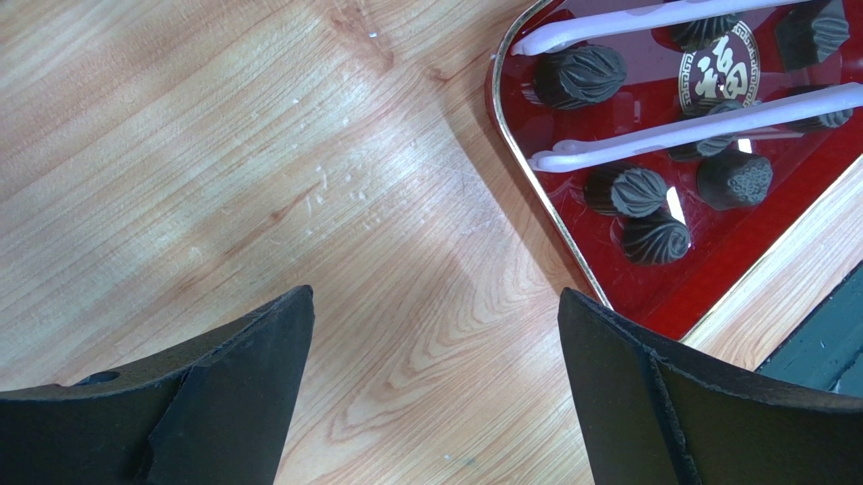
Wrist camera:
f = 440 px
Operator: How far ahead, along the approach direction, is the red tray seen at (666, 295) from the gripper fingers? I need it in centimetres. No need to be exact.
Robot: 4cm
Operator: Report fingertip-to-chocolate seen at (624, 187) range. I need it in centimetres. No need to be exact.
Robot: 10cm
Operator: Tell me the sideways offset of the red tray relative to the end effector. I need it in centimetres. No need to be exact.
Robot: right by 12cm
